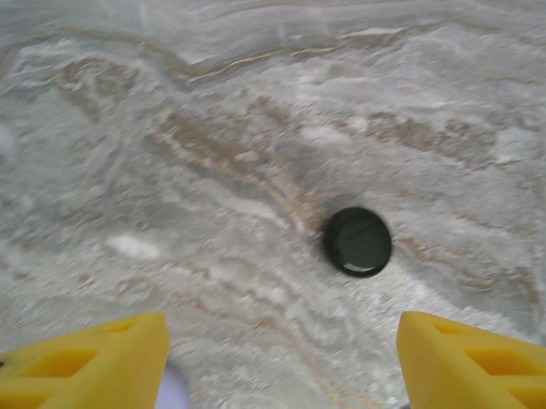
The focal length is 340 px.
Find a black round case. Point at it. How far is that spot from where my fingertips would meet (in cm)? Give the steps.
Where the fingertips would meet: pixel (281, 330), depth ≈ 9.3 cm
Black round case: pixel (357, 243), depth ≈ 22.2 cm
Forward = object depth - fingertip depth = 22.2 - 9.3 = 12.9 cm
Right of the fingertips ≈ 5.2 cm
Down from the fingertips ≈ -1.0 cm
Straight-line distance = √(forward² + right² + down²) = √(12.9² + 5.2² + (-1.0)²) = 13.9 cm
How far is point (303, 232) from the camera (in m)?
0.236
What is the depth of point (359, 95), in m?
0.273
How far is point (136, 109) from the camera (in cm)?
23.5
